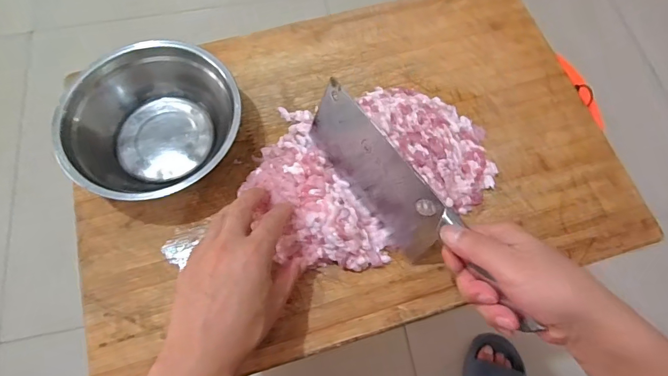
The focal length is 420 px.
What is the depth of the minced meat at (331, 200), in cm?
44.8
